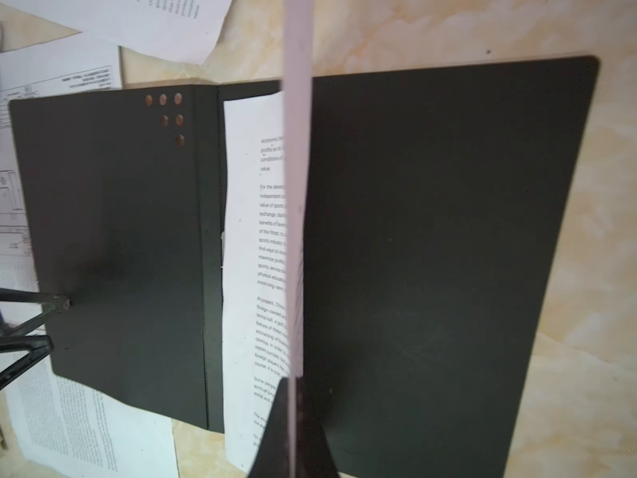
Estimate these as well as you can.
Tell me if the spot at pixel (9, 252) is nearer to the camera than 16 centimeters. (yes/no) No.
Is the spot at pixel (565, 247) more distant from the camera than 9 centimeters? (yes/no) Yes.
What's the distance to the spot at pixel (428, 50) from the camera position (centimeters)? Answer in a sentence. Along the camera's viewing axis, the spot at pixel (428, 50) is 17.6 centimeters out.
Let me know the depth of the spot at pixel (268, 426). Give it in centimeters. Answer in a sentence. Measured from the camera, the spot at pixel (268, 426) is 6.9 centimeters away.
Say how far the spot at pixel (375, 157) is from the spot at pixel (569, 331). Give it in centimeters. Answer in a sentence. The vector from the spot at pixel (375, 157) to the spot at pixel (569, 331) has a length of 16.3 centimeters.
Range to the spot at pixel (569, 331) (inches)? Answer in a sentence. Seen from the camera, the spot at pixel (569, 331) lies at a depth of 7.5 inches.
